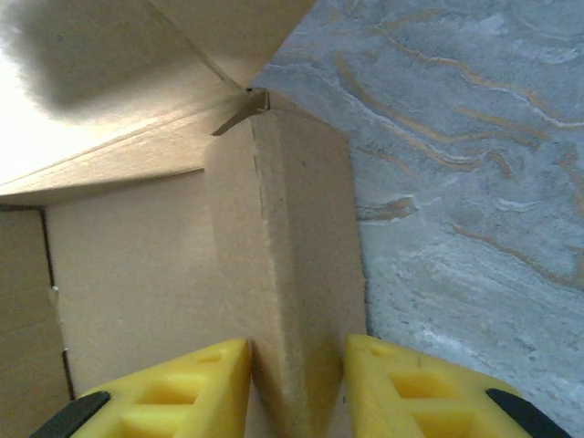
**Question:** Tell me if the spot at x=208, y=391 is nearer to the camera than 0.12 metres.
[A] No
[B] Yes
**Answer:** [B]

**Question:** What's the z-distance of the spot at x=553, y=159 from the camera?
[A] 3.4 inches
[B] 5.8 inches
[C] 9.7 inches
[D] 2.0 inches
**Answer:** [A]

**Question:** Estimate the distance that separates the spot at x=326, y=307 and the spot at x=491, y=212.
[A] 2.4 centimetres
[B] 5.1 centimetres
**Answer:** [B]

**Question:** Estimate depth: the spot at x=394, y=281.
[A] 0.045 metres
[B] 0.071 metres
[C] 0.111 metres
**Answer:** [C]

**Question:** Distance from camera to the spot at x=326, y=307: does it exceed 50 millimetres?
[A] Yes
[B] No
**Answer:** [A]

